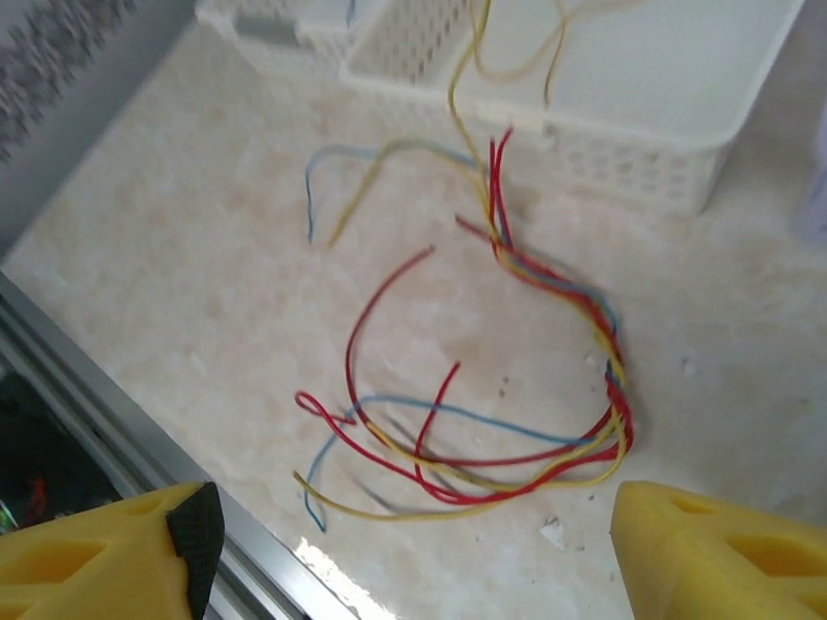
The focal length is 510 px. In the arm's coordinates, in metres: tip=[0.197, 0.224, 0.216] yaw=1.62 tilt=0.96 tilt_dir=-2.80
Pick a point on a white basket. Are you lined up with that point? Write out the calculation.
White basket: pixel (659, 78)
Where the gripper would land if it went straight down: (560, 540)
Offset right in the image ≈ 0.105 m
Offset up in the image ≈ 0.290 m
Image right, in the arm's axes = (cos(yaw), sin(yaw)) = (cos(1.62), sin(1.62)) = (-0.049, 0.999)
Image up, in the arm's axes = (-sin(yaw), cos(yaw)) = (-0.999, -0.049)
Move = offset right × image right + offset up × image up = 0.105 × (-0.049, 0.999) + 0.290 × (-0.999, -0.049) = (-0.295, 0.091) m
Target = tip + move = (0.197, 0.224) + (-0.295, 0.091) = (-0.098, 0.315) m
Length of the move = √((-0.295)² + 0.091²) = 0.309 m
Lined up (within 0.02 m)? 0.309 ≥ 0.02, so no
